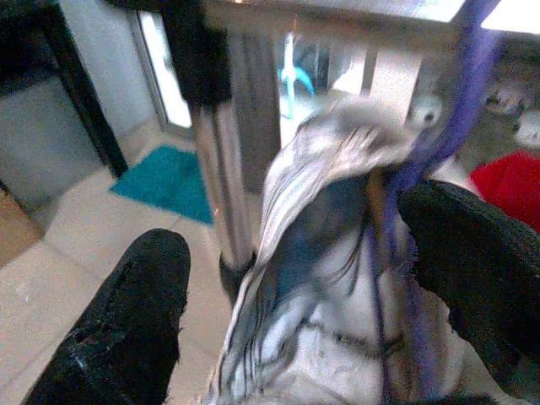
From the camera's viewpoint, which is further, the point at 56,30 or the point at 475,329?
the point at 56,30

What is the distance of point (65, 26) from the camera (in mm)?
1000

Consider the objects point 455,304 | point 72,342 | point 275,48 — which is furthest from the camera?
point 275,48

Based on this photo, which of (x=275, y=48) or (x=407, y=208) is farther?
(x=275, y=48)

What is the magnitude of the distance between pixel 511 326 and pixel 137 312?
7.3cm

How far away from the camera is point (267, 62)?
2.862 ft

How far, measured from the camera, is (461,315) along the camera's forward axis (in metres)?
0.081

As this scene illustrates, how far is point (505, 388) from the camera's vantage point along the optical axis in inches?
2.62

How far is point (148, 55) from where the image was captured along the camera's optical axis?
51.62 inches

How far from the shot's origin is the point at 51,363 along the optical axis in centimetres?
5.7

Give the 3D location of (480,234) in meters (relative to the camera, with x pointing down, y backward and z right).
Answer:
(0.008, -0.074, 0.046)

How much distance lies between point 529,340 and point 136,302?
0.075m

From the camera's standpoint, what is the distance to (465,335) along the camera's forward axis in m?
0.080

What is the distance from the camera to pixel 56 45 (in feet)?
3.315

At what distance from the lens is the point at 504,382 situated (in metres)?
0.067

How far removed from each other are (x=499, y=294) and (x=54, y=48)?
1.275 metres

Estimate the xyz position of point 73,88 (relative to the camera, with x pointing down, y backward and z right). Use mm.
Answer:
(-372, -1113, -661)

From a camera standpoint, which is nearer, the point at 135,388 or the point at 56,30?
the point at 135,388

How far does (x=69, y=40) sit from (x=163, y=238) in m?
1.205

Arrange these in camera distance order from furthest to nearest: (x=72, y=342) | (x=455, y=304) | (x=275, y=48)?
1. (x=275, y=48)
2. (x=455, y=304)
3. (x=72, y=342)

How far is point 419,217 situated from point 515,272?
3.4 centimetres

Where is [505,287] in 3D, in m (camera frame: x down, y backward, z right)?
(0.017, -0.066, 0.046)
